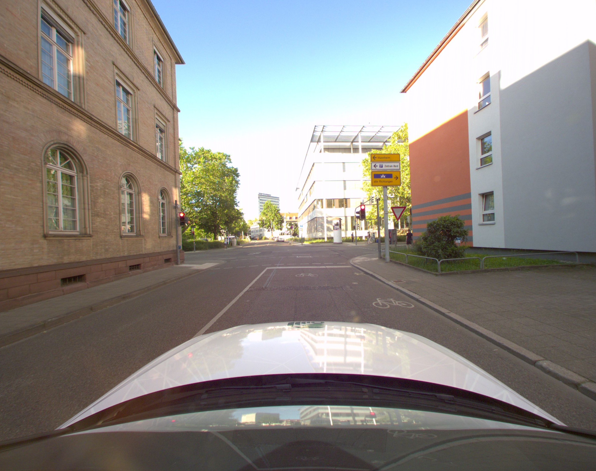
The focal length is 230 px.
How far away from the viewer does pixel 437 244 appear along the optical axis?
28.0 ft

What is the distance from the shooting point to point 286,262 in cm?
1310

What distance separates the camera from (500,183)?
10.0 metres

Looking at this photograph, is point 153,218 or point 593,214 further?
point 153,218

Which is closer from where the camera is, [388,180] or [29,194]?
[29,194]

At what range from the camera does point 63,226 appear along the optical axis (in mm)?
7334

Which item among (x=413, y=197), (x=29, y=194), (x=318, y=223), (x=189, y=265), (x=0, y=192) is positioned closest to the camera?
(x=0, y=192)

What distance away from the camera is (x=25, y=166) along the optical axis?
240 inches

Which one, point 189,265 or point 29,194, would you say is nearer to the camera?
point 29,194

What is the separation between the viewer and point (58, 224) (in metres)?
7.25

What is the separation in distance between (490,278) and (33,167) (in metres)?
13.2

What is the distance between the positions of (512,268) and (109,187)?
14.9m

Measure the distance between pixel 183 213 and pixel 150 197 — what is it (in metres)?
2.47

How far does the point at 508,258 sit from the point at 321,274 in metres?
6.84

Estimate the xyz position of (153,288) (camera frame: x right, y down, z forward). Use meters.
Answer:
(-5.00, 1.83, 8.01)

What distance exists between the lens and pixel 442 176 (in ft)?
44.5

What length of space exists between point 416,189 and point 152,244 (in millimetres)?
17139

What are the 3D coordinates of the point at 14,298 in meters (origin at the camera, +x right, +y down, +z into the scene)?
(-6.90, 1.51, 5.68)

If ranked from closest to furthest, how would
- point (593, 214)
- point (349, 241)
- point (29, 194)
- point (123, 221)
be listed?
1. point (29, 194)
2. point (593, 214)
3. point (123, 221)
4. point (349, 241)

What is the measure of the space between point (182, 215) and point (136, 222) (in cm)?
336

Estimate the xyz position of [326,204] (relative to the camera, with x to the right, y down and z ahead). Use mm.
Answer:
(6093, -6423, 47340)

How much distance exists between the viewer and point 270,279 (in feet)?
27.1

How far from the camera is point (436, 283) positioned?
646 centimetres
